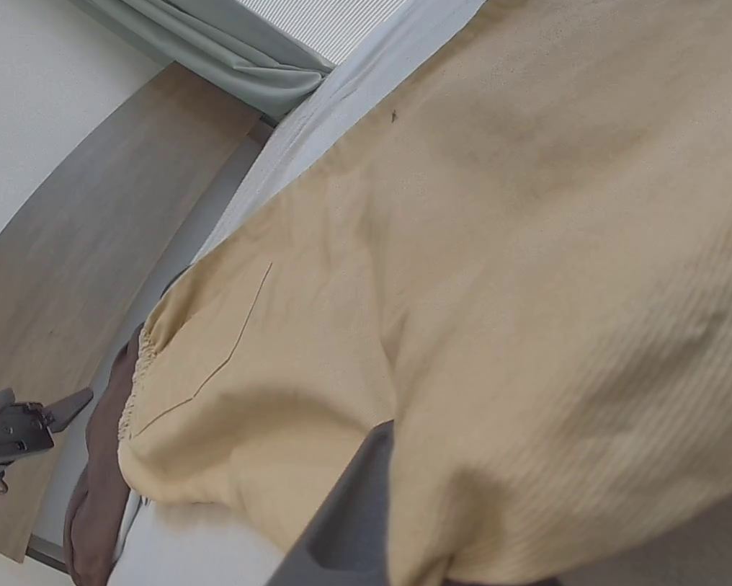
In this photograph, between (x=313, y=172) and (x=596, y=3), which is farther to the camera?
(x=313, y=172)

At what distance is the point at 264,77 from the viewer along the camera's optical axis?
3.530ft

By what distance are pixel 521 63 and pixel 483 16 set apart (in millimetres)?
79

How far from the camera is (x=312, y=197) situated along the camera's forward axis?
0.25 m

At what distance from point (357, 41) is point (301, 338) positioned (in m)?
1.23

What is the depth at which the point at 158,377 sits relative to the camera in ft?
0.81

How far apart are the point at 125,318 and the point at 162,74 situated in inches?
32.85

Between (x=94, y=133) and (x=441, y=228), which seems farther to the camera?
(x=94, y=133)

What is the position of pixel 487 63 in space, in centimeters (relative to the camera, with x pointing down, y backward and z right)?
(-9.9, -13.8, 5.2)

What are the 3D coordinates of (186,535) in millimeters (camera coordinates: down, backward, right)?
(150, -203, -111)

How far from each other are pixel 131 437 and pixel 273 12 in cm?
129.0

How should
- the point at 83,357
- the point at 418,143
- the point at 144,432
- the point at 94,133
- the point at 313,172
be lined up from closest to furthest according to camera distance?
1. the point at 418,143
2. the point at 144,432
3. the point at 313,172
4. the point at 83,357
5. the point at 94,133

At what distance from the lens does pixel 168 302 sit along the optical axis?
14.38 inches

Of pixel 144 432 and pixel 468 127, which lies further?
pixel 144 432

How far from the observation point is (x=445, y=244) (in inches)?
4.26

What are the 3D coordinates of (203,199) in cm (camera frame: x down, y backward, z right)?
(-27.2, -108.4, -50.3)

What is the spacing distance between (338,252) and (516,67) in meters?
0.11

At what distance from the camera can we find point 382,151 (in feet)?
0.62

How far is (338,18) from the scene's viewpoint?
1.00 meters

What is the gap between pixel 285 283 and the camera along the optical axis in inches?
7.79

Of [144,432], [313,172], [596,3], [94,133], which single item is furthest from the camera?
[94,133]

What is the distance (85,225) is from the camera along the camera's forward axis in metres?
0.85

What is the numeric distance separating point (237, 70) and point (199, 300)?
1.04 meters
